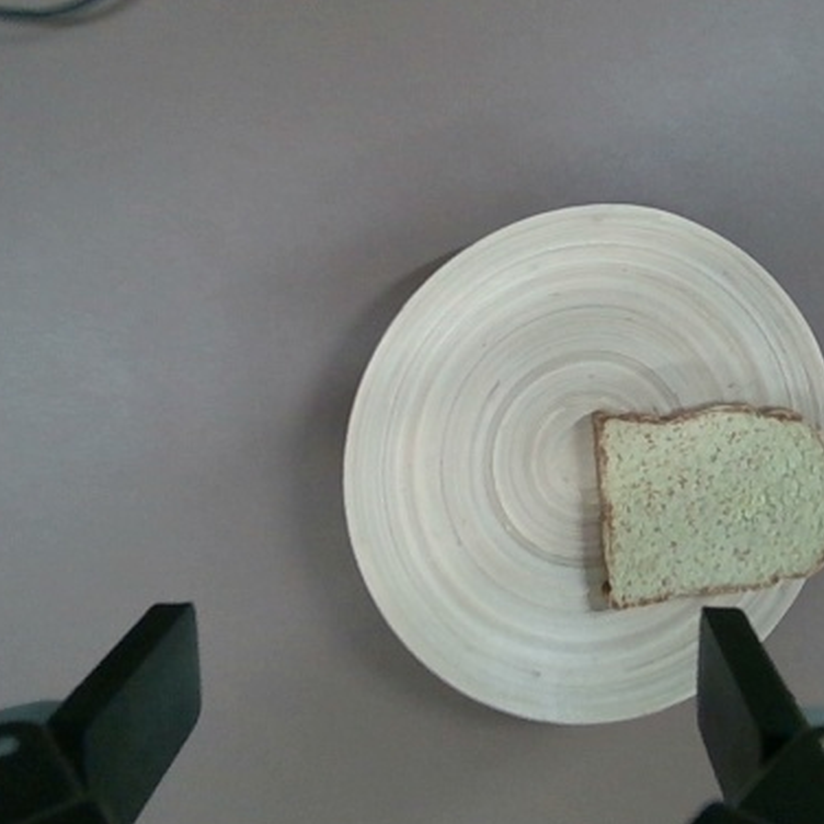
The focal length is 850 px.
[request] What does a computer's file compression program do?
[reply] It makes files take up less storage space by encoding their data more efficiently.
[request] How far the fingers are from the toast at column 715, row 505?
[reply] The toast at column 715, row 505 sits 37.4 cm from the gripper's fingertips.
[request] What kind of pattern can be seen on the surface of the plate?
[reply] The plate has a pattern of concentric rings.
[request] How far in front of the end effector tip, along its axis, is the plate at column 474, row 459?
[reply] For the fingertips to be even with the plate at column 474, row 459, the arm must advance 33.2 cm.
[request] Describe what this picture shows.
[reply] A slice of bread lies on a round, pale plate on a plain grey surface, with two dark gripper fingers at the lower edges of the view.
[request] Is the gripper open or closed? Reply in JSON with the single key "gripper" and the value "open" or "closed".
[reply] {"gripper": "open"}
